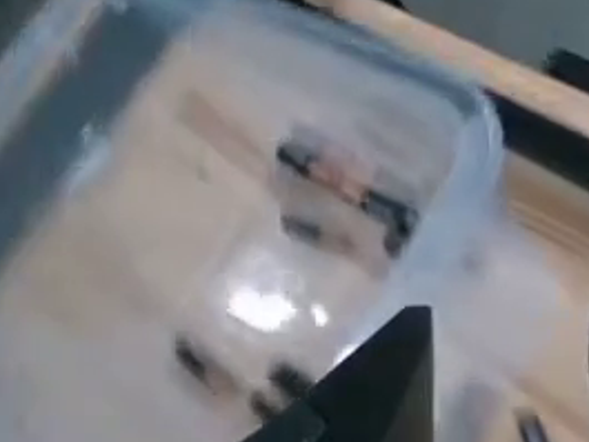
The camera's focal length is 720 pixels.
Input: So is the spot at pixel (532,218) further from the camera than 60 cm, would you say?
Output: no
Input: I'm trying to figure out if the spot at pixel (74,105) or the spot at pixel (523,252) is closer to the camera. Which?
Output: the spot at pixel (523,252)
Input: how much behind the spot at pixel (585,229) is the spot at pixel (205,387)
Report lengths in cm.
Output: 10.5 cm
Input: So how far away from us is the spot at pixel (10,358) in this picture, in cm?
Output: 54.4 cm
